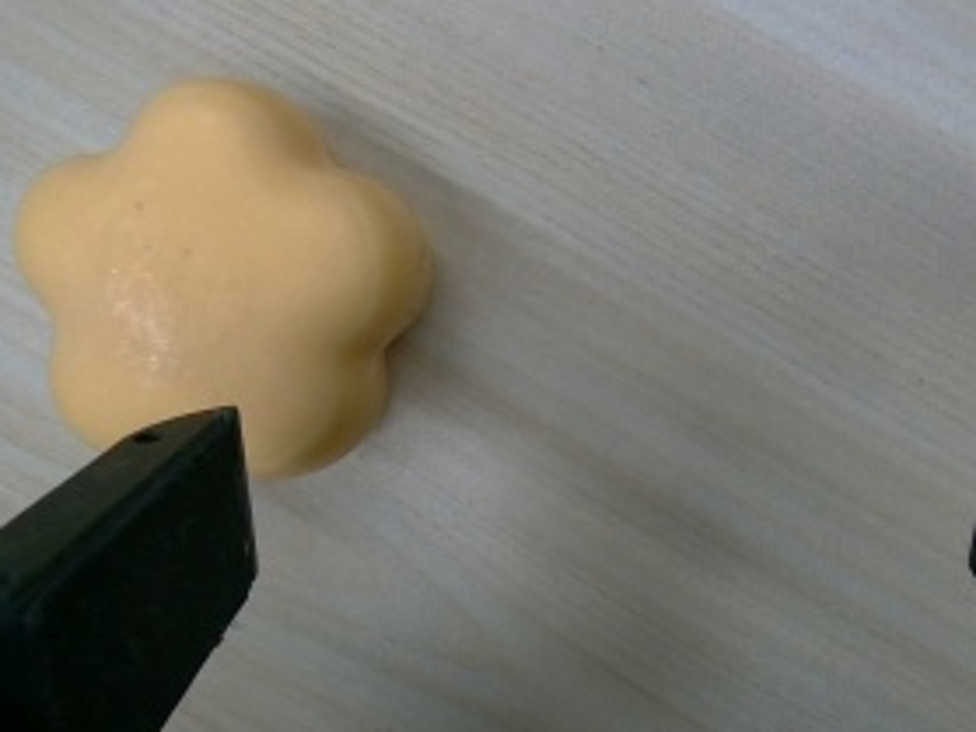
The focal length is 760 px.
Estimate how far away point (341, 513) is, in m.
0.154
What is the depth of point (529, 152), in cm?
14.3
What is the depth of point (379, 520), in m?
0.154
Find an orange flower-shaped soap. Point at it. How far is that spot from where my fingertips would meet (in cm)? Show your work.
Where the fingertips would meet: at (604, 446), depth ≈ 11.2 cm
Orange flower-shaped soap: at (229, 260), depth ≈ 11.4 cm
Forward = object depth − fingertip depth = 11.4 − 11.2 = 0.2 cm
Right of the fingertips ≈ -5.6 cm
Down from the fingertips ≈ -2.8 cm
Straight-line distance = √(forward² + right² + down²) = √(0.2² + (-5.6)² + (-2.8)²) = 6.3 cm
